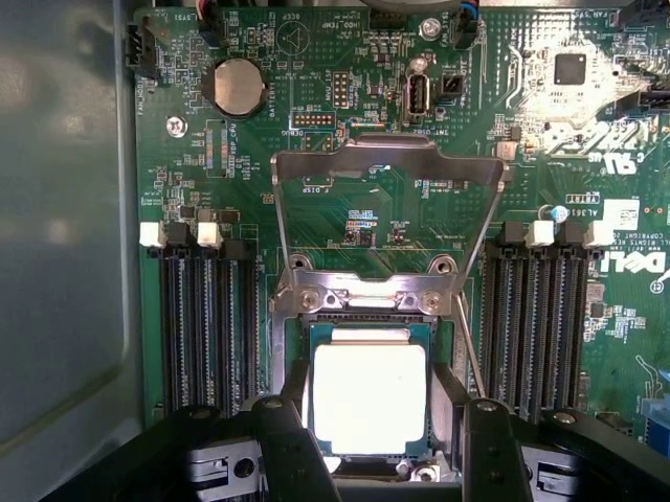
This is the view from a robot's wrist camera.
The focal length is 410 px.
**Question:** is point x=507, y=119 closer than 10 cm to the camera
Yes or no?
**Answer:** No.

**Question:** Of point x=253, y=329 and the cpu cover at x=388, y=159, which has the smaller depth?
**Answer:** cpu cover at x=388, y=159

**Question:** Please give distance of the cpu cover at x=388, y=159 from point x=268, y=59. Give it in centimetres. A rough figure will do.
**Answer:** 8

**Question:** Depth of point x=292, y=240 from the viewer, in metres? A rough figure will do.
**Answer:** 0.16

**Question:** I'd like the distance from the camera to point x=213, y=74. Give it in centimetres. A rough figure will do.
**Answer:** 15

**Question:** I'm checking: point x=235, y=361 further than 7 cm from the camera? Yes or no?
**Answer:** Yes.

